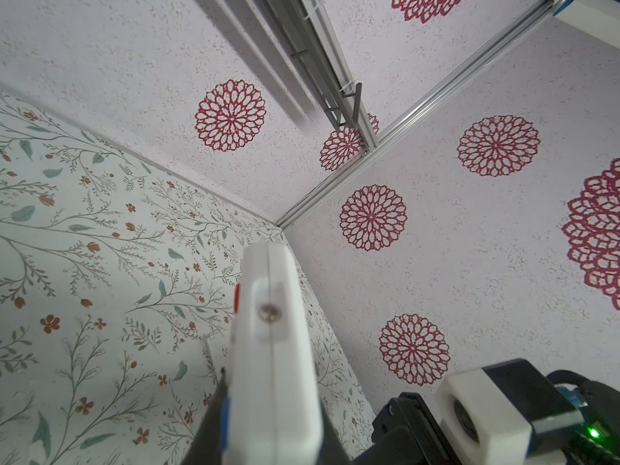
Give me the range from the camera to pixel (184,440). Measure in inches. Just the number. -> 10.8
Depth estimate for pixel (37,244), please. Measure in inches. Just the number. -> 9.6
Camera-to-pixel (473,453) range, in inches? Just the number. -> 6.0
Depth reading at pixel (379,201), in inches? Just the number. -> 35.9
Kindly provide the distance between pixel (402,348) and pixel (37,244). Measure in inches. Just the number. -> 32.7
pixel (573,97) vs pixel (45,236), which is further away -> pixel (573,97)
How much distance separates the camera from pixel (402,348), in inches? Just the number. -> 31.5
